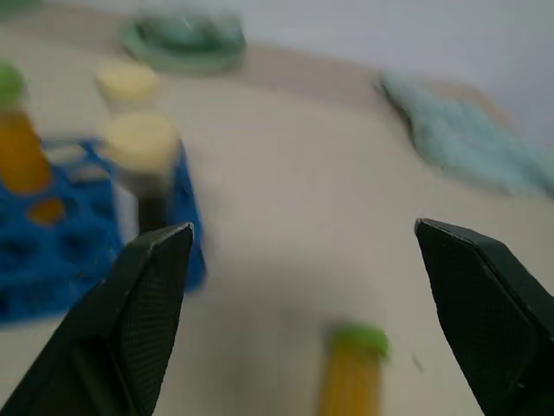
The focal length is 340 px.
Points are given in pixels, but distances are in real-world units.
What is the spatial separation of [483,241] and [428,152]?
13.85 inches

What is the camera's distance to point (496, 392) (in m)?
0.066

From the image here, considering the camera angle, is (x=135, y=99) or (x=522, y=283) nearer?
(x=522, y=283)

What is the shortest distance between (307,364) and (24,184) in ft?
0.670

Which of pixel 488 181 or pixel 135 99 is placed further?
pixel 488 181

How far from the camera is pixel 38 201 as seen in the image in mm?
211

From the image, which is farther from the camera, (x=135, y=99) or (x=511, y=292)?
(x=135, y=99)

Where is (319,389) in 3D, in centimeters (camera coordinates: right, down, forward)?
(2.6, 10.1, 18.8)

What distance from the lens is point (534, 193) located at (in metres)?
0.365

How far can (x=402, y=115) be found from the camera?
45.4cm

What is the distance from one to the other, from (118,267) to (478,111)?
543 mm

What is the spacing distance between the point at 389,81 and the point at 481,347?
51.1cm

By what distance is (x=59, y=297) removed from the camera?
0.192 m

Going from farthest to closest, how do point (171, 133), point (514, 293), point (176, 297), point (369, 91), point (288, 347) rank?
1. point (369, 91)
2. point (288, 347)
3. point (171, 133)
4. point (176, 297)
5. point (514, 293)

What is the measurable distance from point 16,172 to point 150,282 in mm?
190

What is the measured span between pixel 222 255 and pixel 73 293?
93mm

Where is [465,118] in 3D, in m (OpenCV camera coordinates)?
(0.260, -0.118, 0.458)

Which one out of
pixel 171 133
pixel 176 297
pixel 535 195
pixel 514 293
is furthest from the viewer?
pixel 535 195

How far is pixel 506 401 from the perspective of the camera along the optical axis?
0.208 ft

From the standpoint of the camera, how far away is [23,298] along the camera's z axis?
186 mm

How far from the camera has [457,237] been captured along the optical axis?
0.260 feet

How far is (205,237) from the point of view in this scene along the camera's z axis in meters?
0.249

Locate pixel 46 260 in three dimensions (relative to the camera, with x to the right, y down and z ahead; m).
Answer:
(-0.123, 0.029, 0.183)
